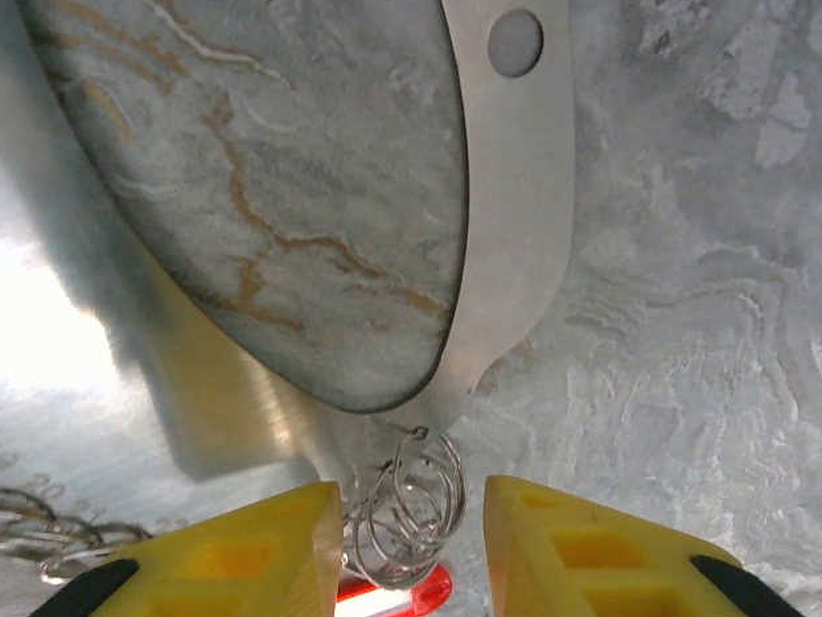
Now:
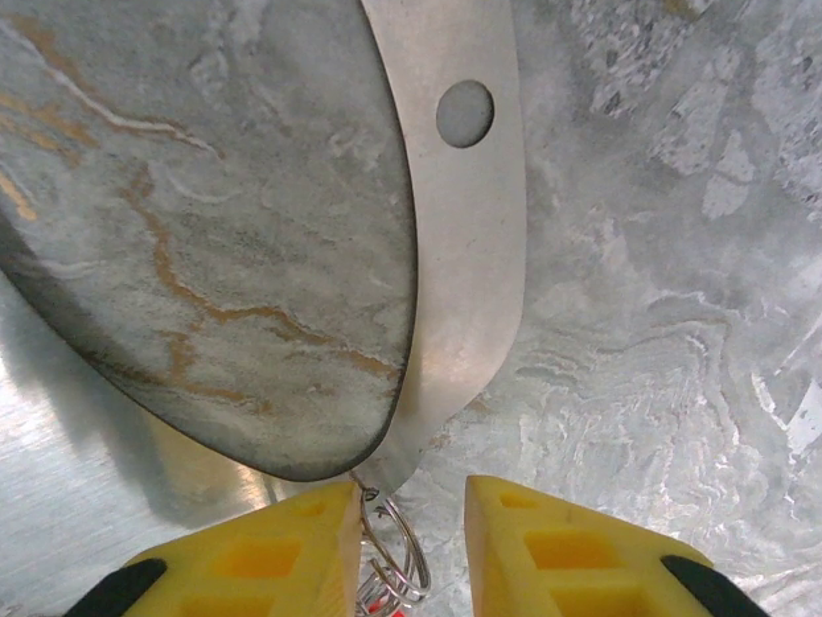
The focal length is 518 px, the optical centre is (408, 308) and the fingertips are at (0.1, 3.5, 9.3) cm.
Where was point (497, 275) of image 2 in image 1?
[545, 211]
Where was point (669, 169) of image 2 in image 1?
[720, 113]
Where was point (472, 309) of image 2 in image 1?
[520, 248]
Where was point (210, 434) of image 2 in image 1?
[273, 362]
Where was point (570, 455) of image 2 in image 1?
[617, 415]
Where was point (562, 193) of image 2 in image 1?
[610, 135]
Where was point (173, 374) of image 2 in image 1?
[242, 300]
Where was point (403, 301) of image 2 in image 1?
[455, 239]
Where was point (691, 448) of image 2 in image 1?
[746, 420]
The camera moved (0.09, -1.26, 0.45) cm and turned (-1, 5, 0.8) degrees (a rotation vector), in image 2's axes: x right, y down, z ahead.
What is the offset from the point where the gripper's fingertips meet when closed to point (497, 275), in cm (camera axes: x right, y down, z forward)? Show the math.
Same point in image 1: (545, 211)
Lens distortion: small
Corrected for the turn = (545, 211) rotated by (1, -5, -0.8) degrees = (497, 202)
Parallax in y = 202 - 275 = -73 px
Pixels from centre = 202 - 308 = -106 px
Depth = (focal length * move down - pixels from centre * move ahead) / parallax = (518 * (-1.26) - (-106) * 0.45) / (-73) = (-652.68 - (-47.7)) / (-73) = -604.98 / (-73) = 8.3 cm
Right of the camera = (x - centre x) * depth / focal length = (497 - 408) * 8.3 / 518 = 1.4 cm
Down from the camera = (y - centre y) * depth / focal length = (275 - 308) * 8.3 / 518 = -0.5 cm
Offset = (right, down, depth) - fingertips = (1.4, -0.5, 8.3) - (0.1, 3.5, 9.3) = (1.3, -4.0, -1.0) cm
Would closing now pinch that exact spot? no
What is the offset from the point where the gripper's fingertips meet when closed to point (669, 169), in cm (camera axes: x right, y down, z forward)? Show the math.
Same point in image 1: (720, 113)
Lens distortion: small
Corrected for the turn = (720, 113) rotated by (1, -5, -0.8) degrees = (660, 108)
Parallax in y = 108 - 169 = -61 px
Pixels from centre = 108 - 308 = -200 px
Depth = (focal length * move down - pixels from centre * move ahead) / parallax = (518 * (-1.26) - (-200) * 0.45) / (-61) = (-652.68 - (-90)) / (-61) = -562.68 / (-61) = 9.2 cm
Right of the camera = (x - centre x) * depth / focal length = (669 - 408) * 9.2 / 518 = 4.6 cm
Down from the camera = (y - centre y) * depth / focal length = (169 - 308) * 9.2 / 518 = -2.5 cm
Offset = (right, down, depth) - fingertips = (4.6, -2.5, 9.2) - (0.1, 3.5, 9.3) = (4.5, -6.0, -0.1) cm
Would closing now pinch that exact spot? no
